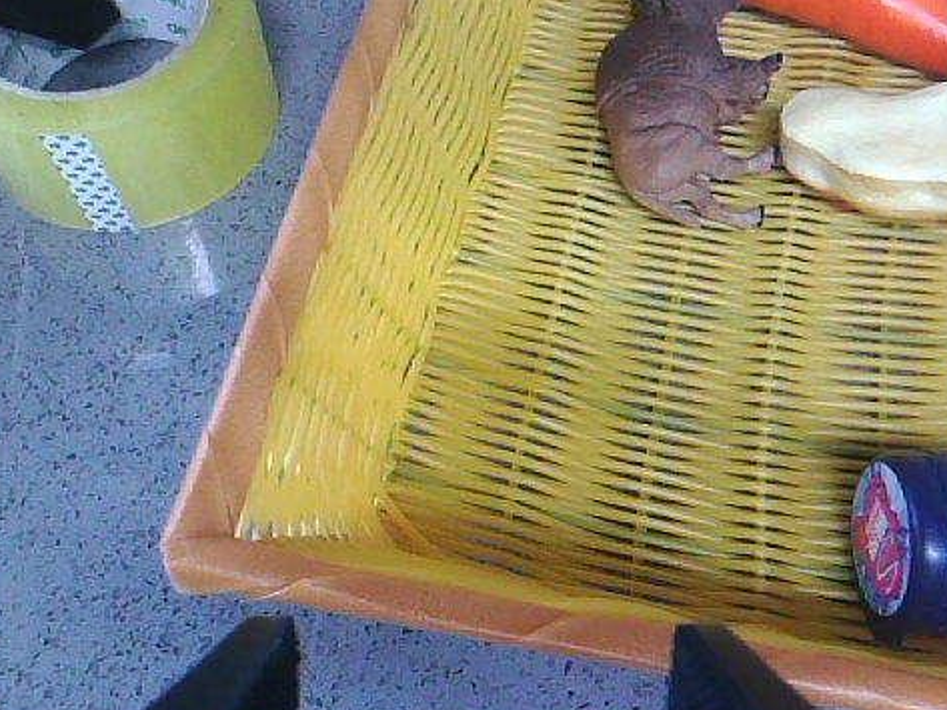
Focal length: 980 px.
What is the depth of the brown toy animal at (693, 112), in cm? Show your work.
Actual span: about 4.5 cm
Edge pixels: (599, 112), (749, 112)
Span in the image = 749 - 599 = 150 px
Depth = focal length * actual span / span in the image = 980 * 4.5 / 150 = 29.4 cm
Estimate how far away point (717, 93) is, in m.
0.291
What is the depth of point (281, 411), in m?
0.214
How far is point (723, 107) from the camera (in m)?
0.293
